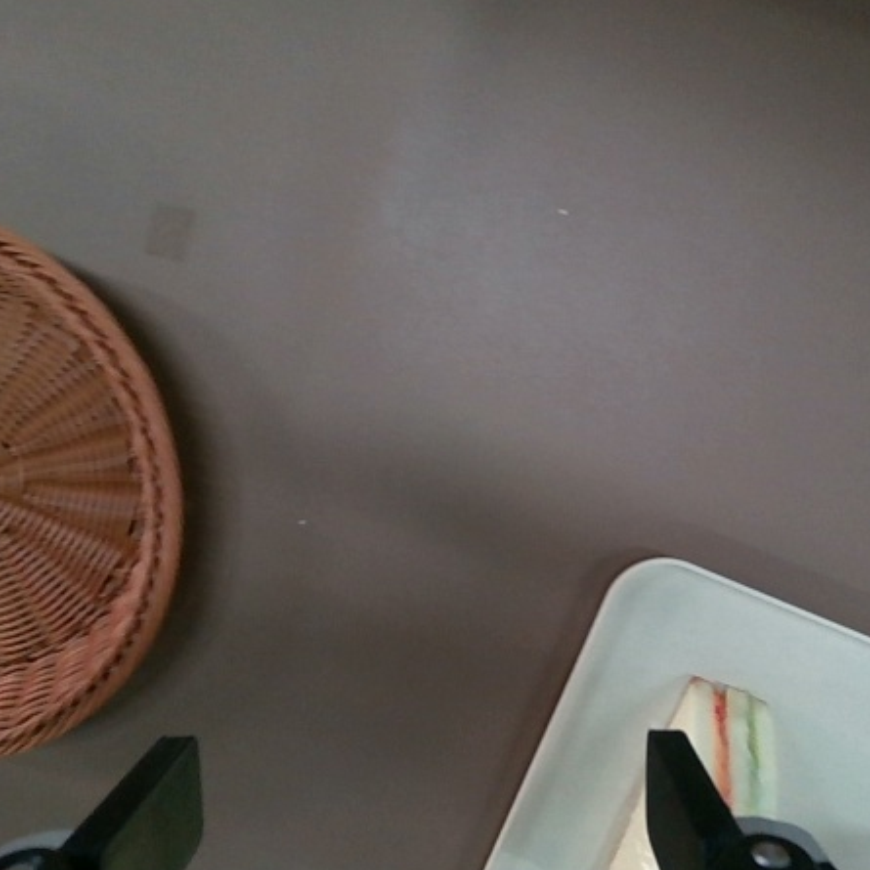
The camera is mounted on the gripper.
Compute the lateral displacement of the round reddish-brown wicker basket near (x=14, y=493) from the center of the fingertips.
Answer: left: 24.4 cm
Would a 10 cm advance of the TCP along its approach vector fall short of the round reddish-brown wicker basket? Yes or no?
Answer: yes
